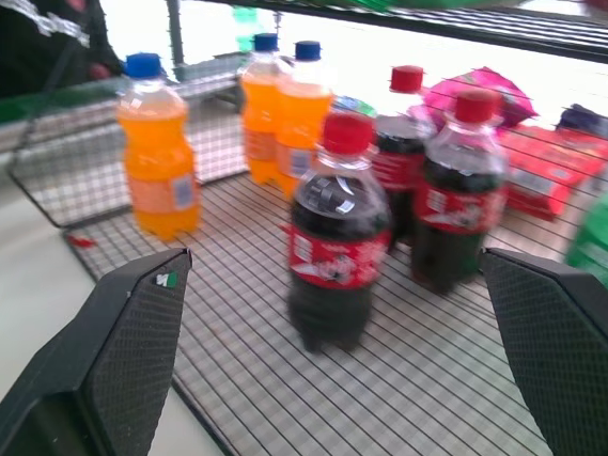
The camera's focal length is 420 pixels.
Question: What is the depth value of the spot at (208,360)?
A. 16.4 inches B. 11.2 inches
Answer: B

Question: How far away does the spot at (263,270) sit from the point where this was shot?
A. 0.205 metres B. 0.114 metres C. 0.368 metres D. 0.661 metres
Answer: C

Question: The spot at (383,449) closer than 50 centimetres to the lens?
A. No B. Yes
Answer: B

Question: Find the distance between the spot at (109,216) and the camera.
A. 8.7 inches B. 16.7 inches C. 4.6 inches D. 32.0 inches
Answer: B

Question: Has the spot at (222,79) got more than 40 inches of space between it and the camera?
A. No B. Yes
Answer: A

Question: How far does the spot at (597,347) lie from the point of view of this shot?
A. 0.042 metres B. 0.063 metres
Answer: B

